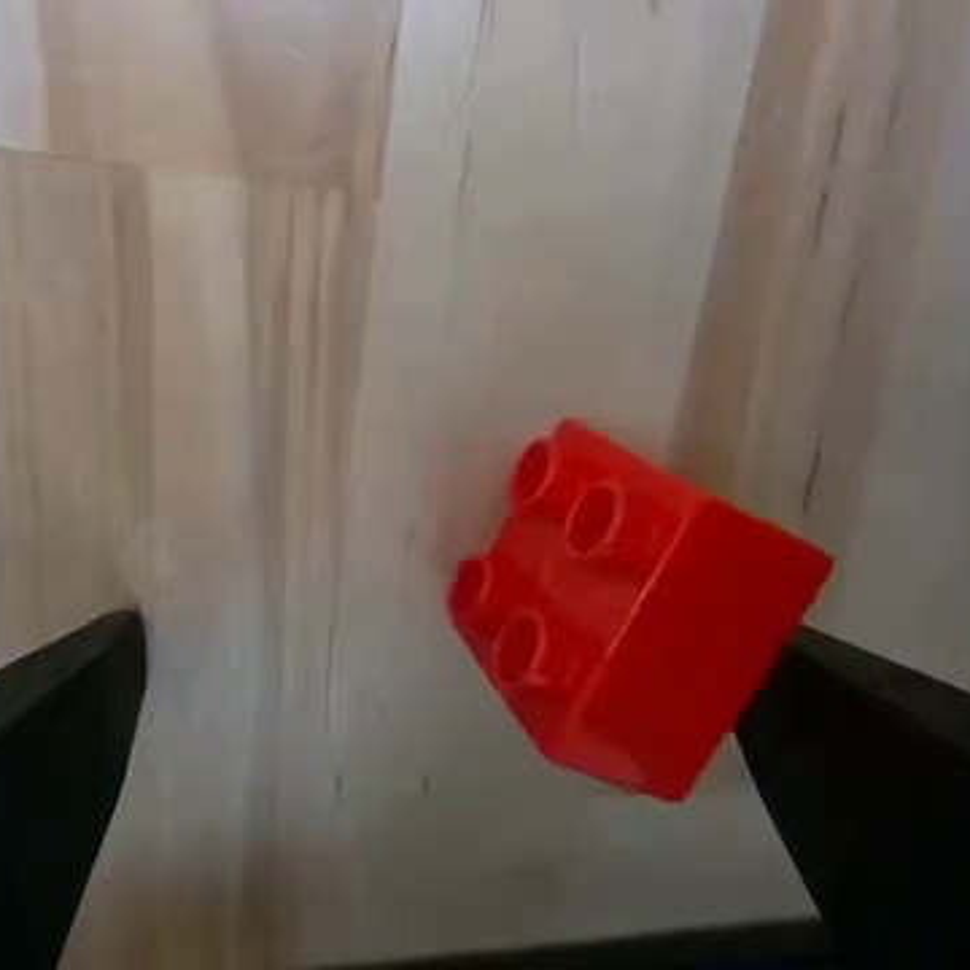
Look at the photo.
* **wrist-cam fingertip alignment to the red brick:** Right 15 mm; up 15 mm.
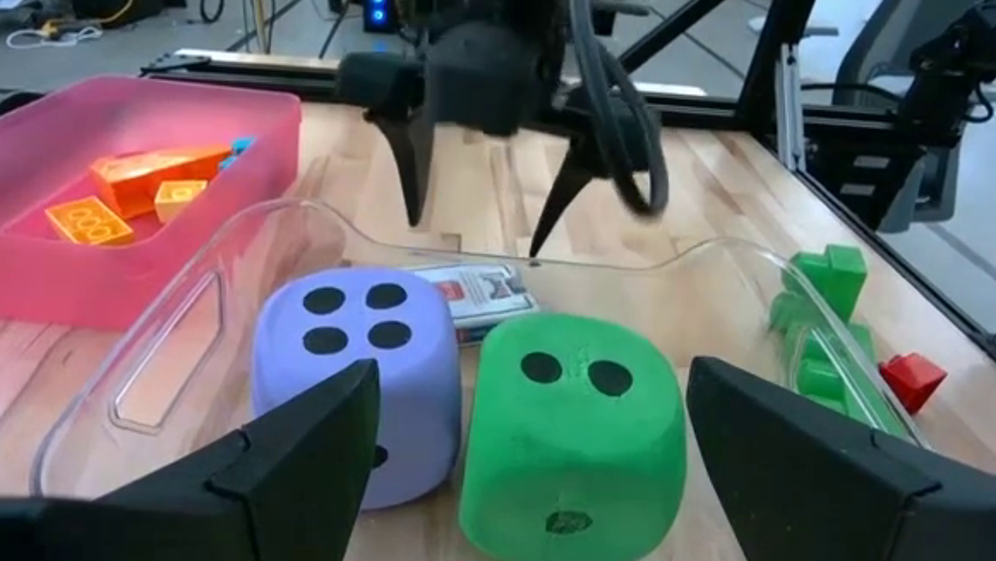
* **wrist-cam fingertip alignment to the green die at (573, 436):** Right 18 mm; down 57 mm.
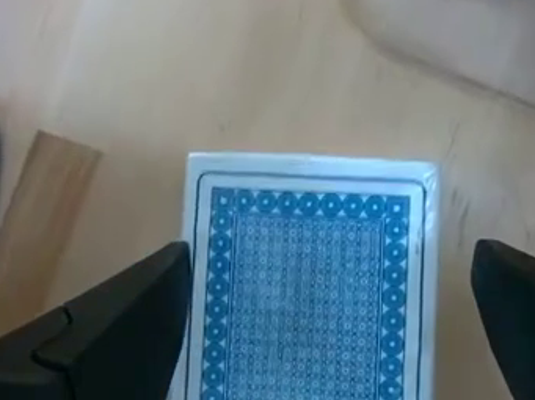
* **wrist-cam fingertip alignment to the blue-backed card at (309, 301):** Left 5 mm; down 15 mm.
